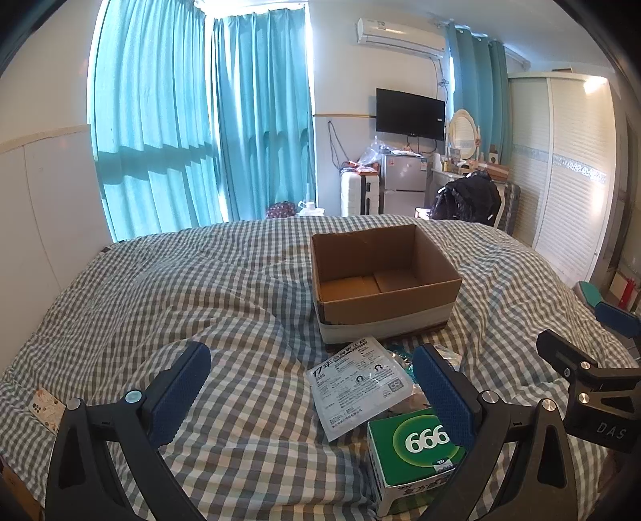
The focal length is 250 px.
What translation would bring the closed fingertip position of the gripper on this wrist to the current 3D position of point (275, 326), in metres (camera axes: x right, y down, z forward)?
(-0.058, 0.048, 0.265)

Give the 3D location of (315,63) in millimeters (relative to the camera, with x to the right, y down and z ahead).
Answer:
(41, -1904, 1612)

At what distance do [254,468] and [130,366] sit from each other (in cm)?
29.5

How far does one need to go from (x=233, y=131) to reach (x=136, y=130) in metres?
1.287

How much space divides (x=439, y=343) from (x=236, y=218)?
2.348 metres

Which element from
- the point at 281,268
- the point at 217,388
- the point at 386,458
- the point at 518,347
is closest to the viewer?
the point at 386,458

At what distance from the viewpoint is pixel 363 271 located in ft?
1.657

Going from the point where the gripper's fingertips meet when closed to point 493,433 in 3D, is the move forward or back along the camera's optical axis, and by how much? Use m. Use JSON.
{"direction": "back", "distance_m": 0.086}

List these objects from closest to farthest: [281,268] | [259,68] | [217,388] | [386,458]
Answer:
[386,458] < [217,388] < [281,268] < [259,68]

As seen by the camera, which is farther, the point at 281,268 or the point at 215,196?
the point at 215,196

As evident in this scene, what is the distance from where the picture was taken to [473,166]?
186.3 cm

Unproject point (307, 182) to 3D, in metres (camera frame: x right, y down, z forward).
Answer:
(-0.038, -0.907, 2.289)

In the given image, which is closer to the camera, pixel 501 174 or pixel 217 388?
pixel 217 388

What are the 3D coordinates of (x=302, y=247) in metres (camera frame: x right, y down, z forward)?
(-0.023, -0.071, 0.615)

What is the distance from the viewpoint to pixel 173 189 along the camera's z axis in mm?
1267

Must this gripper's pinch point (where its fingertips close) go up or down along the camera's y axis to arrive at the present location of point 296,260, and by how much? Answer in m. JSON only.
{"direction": "up", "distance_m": 0.069}

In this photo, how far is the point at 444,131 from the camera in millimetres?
1874

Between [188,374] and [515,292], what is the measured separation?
53.9 centimetres

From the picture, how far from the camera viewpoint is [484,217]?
115.1cm

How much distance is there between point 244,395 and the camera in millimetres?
237

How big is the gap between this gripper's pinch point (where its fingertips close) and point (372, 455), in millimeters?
137

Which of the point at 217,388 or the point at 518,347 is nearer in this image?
the point at 217,388

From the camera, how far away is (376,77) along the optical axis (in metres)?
1.664

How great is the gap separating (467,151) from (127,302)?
9.225 feet

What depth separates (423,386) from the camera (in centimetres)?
9.2

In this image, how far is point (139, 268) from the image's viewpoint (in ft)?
1.832

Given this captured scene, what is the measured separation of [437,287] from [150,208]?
51.81 inches
